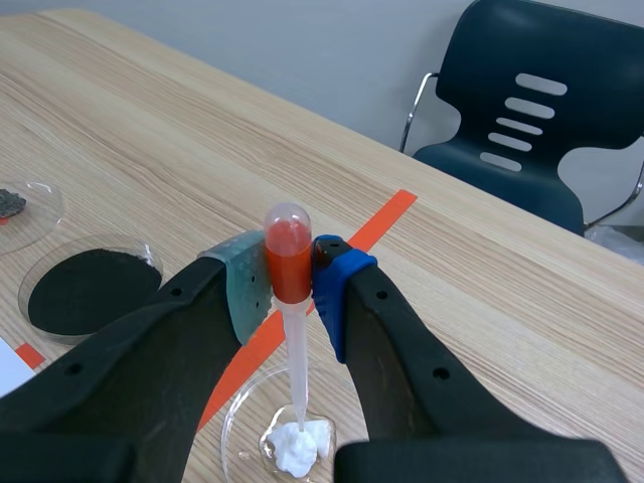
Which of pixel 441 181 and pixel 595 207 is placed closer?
pixel 441 181

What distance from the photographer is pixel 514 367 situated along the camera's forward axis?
0.279 metres

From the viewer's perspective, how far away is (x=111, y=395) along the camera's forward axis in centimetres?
6.1

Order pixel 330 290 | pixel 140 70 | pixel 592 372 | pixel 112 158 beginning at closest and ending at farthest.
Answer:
1. pixel 330 290
2. pixel 592 372
3. pixel 112 158
4. pixel 140 70

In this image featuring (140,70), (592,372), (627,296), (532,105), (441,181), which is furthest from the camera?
(532,105)

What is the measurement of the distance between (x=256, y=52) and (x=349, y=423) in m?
1.004

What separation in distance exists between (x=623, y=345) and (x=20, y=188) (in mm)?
518

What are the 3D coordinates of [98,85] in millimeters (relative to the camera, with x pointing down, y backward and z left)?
(-192, -483, 286)

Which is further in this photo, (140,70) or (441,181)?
(140,70)

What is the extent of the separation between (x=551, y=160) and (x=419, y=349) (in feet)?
3.565

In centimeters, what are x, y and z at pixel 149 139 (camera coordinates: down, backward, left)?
(-10.6, -41.5, 19.0)

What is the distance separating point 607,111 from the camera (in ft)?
2.715

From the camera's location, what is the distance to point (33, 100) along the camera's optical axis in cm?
44.1

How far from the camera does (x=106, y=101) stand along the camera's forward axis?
1.503 ft

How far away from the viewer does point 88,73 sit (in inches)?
19.71

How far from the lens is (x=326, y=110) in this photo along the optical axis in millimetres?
1121

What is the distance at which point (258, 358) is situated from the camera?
0.257 m

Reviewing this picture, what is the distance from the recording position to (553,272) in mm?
353

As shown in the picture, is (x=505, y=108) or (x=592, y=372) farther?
(x=505, y=108)

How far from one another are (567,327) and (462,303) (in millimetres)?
86

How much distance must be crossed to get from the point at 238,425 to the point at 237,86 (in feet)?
1.444

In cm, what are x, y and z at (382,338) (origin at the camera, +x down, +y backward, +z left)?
(1.9, -7.5, -1.0)

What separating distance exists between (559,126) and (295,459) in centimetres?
96.7
